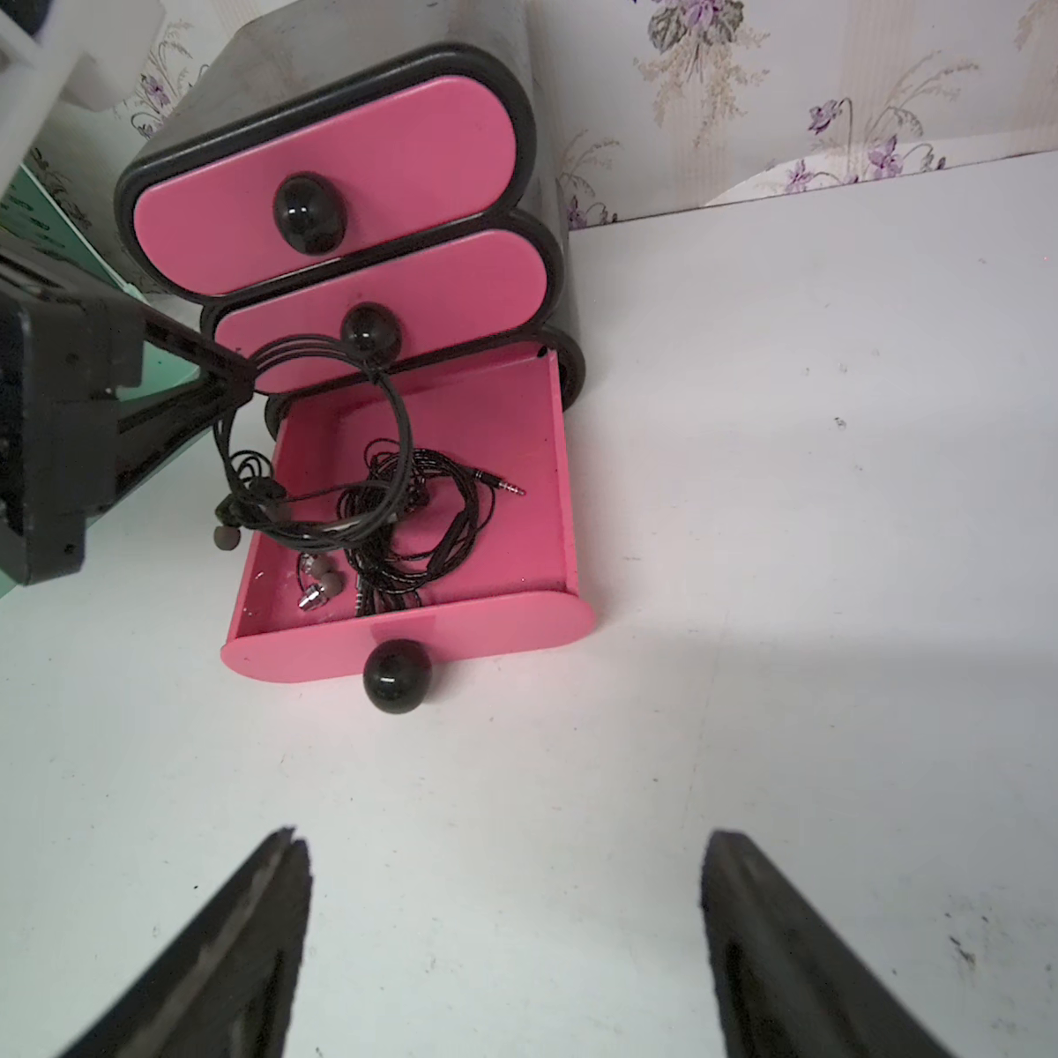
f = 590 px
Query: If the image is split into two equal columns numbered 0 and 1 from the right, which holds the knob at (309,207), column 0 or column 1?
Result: Column 1
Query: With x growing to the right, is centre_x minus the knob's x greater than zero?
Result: Yes
